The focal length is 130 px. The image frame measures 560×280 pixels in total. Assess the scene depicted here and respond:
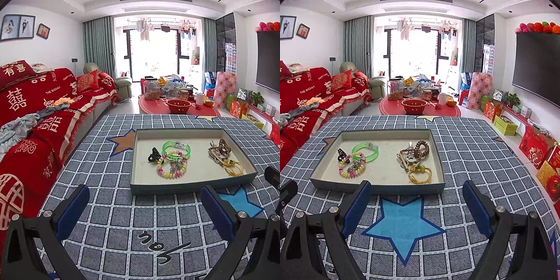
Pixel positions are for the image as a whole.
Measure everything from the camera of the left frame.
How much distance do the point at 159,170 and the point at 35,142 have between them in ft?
2.760

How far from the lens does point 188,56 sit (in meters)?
3.783

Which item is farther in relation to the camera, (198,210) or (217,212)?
(198,210)

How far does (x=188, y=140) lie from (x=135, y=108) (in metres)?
2.058

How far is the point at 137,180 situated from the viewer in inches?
10.72

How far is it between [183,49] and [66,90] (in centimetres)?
401.6

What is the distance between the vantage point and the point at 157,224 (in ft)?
0.609

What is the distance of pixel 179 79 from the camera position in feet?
4.582

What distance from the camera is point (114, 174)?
293 mm

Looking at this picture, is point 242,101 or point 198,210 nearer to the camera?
point 198,210

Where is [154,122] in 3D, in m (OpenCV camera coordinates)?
(0.057, -0.068, 0.518)

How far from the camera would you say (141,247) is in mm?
153

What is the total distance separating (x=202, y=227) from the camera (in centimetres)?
16.7

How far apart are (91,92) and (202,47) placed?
3.010 m

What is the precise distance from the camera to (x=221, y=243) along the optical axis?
0.436ft

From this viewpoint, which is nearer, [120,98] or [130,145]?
[130,145]

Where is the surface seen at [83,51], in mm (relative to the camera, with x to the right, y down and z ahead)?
(-1484, -2291, 2648)
